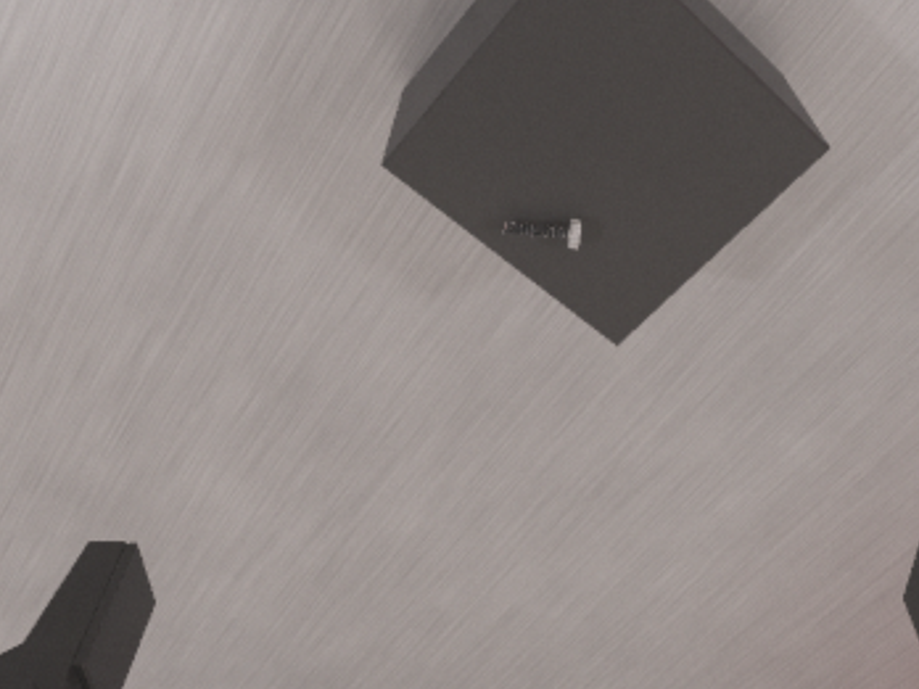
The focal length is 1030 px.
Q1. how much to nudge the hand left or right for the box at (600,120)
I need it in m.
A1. Right: 0.016 metres

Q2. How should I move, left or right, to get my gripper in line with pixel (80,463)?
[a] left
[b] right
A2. [a]

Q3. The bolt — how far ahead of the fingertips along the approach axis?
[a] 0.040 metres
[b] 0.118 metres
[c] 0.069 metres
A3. [b]

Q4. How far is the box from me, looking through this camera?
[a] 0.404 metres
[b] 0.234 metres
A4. [b]

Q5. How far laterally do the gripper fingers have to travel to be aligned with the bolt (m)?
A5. Right: 0.004 metres

